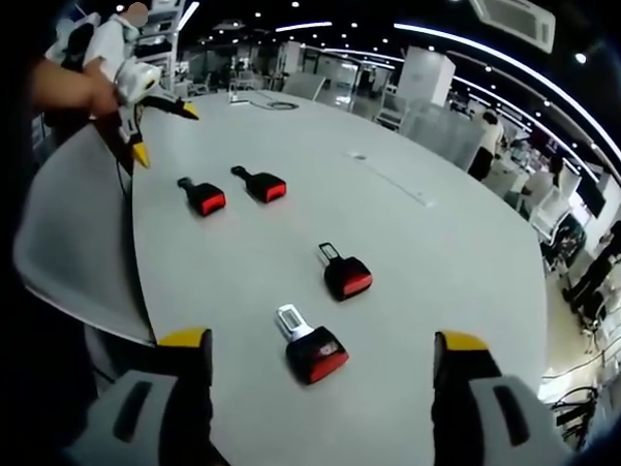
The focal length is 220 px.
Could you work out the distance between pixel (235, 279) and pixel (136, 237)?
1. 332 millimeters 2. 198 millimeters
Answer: 2
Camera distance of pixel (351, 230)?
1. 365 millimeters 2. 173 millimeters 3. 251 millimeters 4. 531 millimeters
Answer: 1
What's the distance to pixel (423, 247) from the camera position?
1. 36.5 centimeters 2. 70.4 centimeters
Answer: 1
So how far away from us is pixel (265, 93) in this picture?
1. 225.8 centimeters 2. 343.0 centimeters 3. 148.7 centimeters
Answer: 3
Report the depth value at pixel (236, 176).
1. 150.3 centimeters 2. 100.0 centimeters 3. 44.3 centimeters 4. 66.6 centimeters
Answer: 3
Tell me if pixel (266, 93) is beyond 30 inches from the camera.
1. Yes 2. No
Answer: 1
